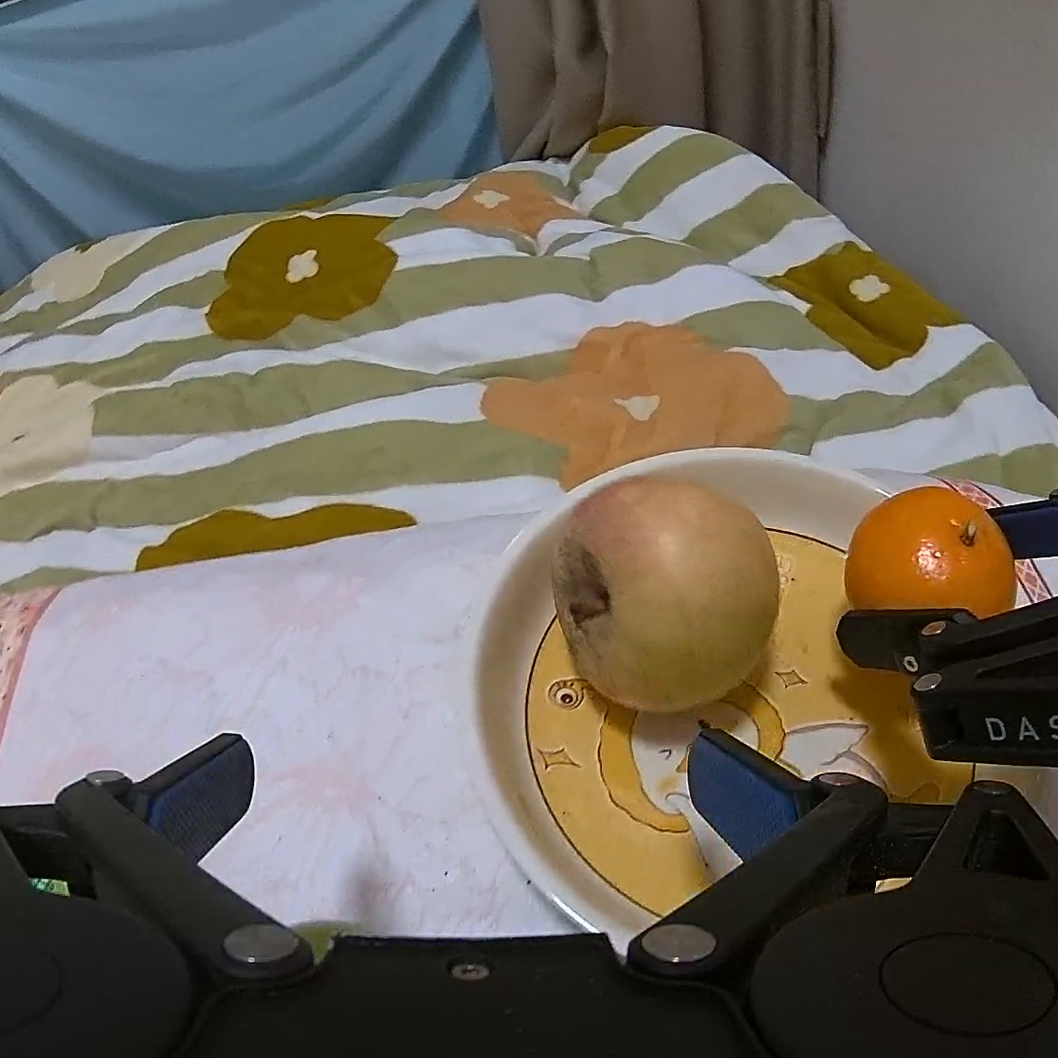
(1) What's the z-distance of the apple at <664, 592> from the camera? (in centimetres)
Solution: ~18.9 cm
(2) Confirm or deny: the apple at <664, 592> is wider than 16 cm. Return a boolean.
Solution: False
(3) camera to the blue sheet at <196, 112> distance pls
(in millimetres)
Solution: ~1073 mm
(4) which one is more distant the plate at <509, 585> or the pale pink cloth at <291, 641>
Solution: The pale pink cloth
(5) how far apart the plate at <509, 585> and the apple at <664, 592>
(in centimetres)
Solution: ~6.2 cm
